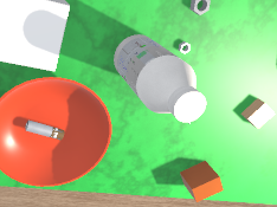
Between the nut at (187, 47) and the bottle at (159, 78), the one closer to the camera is the bottle.
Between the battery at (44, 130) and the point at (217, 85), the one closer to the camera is the battery at (44, 130).
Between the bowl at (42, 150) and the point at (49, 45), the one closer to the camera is the point at (49, 45).
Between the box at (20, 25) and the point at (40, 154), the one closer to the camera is the box at (20, 25).
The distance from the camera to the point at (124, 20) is 38.8 centimetres.
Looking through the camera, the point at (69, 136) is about 42.4 centimetres away.
